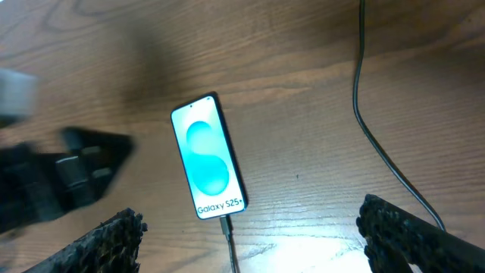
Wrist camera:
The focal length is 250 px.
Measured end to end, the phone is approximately 15.8 centimeters.
